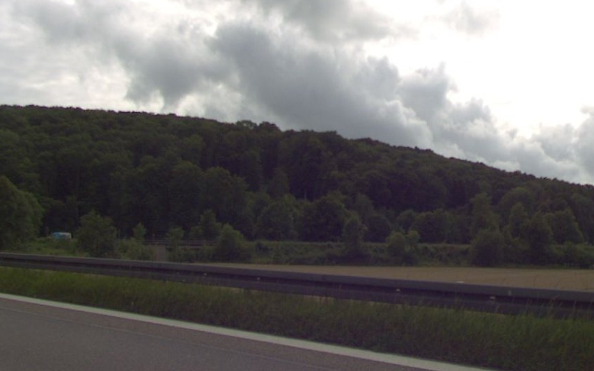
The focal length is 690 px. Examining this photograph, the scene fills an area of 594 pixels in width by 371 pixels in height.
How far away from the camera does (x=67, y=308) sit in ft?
40.8

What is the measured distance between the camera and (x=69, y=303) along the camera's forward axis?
12997 millimetres

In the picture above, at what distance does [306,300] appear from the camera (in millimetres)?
9534

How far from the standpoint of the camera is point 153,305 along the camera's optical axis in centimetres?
1117

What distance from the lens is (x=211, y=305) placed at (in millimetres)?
10049

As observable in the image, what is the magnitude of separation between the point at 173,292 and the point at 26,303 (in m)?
3.89

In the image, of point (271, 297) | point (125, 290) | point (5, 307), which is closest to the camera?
point (271, 297)

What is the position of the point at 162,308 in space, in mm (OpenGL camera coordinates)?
(-2041, -1837, -10948)

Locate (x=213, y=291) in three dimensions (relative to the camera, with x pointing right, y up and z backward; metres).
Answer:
(-1.21, -1.52, -10.37)

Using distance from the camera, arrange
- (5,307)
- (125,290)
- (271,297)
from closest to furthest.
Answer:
(271,297), (125,290), (5,307)

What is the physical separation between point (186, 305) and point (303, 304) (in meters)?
2.21

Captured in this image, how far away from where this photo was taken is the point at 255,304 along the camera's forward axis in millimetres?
9623

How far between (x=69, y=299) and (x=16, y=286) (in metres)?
2.43

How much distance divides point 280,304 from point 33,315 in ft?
15.2

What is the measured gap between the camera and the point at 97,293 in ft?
41.1

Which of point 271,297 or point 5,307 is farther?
point 5,307

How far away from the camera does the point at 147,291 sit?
456 inches

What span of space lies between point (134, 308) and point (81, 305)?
168 centimetres

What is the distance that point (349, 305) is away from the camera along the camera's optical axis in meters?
8.82

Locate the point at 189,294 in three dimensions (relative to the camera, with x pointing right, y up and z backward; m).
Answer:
(-1.57, -1.58, -10.59)

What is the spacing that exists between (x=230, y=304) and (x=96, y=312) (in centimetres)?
298

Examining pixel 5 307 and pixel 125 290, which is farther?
pixel 5 307
